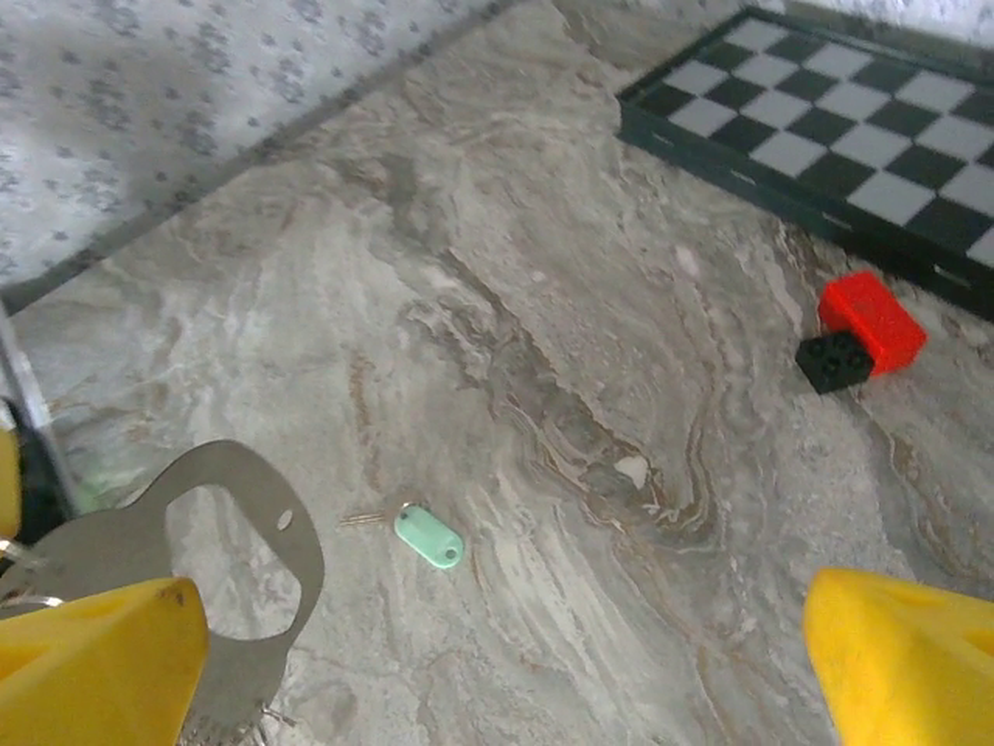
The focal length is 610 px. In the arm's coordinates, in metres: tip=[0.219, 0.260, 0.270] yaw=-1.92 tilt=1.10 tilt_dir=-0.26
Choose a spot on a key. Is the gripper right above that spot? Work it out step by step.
Key: pixel (427, 536)
Spot straight below the gripper: below the picture
Offset right in the picture ~ -0.091 m
Offset up in the picture ~ 0.117 m
Picture right, in the arm's axes = (cos(yaw), sin(yaw)) = (cos(-1.92), sin(-1.92)) = (-0.342, -0.940)
Picture up, in the arm's axes = (-sin(yaw), cos(yaw)) = (0.940, -0.342)
Move = offset right * picture right + offset up * picture up = -0.091 * (-0.342, -0.940) + 0.117 * (0.940, -0.342) = (0.141, 0.046) m
Goal = tip + move = (0.219, 0.260) + (0.141, 0.046) = (0.360, 0.306) m
Distance to move = sqrt(0.141**2 + 0.046**2) = 0.148 m
Lined up (within 0.02 m)? 0.148 >= 0.02, so no
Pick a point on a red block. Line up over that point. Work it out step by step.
Red block: pixel (870, 319)
Spot straight below the gripper: below the picture
Offset right in the picture ~ 0.191 m
Offset up in the picture ~ 0.218 m
Picture right, in the arm's axes = (cos(yaw), sin(yaw)) = (cos(-1.92), sin(-1.92)) = (-0.342, -0.940)
Picture up, in the arm's axes = (-sin(yaw), cos(yaw)) = (0.940, -0.342)
Move = offset right * picture right + offset up * picture up = 0.191 * (-0.342, -0.940) + 0.218 * (0.940, -0.342) = (0.140, -0.254) m
Goal = tip + move = (0.219, 0.260) + (0.140, -0.254) = (0.359, 0.006) m
Distance to move = sqrt(0.140**2 + (-0.254)**2) = 0.290 m
Lined up already (within 0.02 m)? 0.290 >= 0.02, so no
